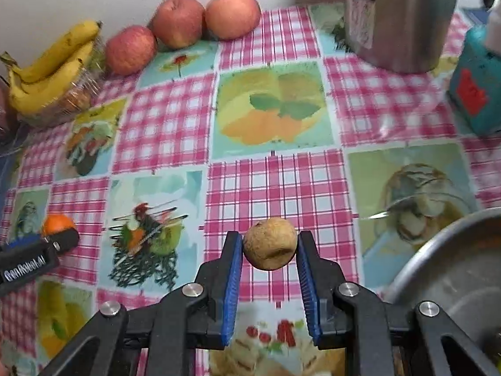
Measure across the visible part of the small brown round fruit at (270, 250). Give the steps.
Actual span: about 2.4 cm
Endpoints: (270, 218), (270, 271)
Apparent span = 271 - 218 = 53 px
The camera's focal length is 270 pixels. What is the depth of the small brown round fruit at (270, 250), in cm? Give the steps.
Distance = focal length * actual span / apparent span = 270 * 2.4 / 53 = 12.2 cm
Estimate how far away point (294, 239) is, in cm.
11.5
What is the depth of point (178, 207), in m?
0.237
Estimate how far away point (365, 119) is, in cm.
23.8
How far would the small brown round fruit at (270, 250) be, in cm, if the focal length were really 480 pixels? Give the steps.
Distance = focal length * actual span / apparent span = 480 * 2.4 / 53 = 21.7 cm
